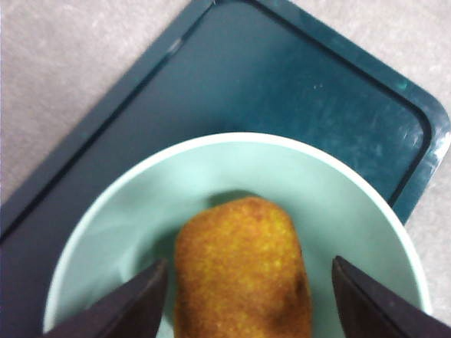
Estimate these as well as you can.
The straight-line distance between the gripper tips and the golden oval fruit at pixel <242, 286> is 0.3 inches.
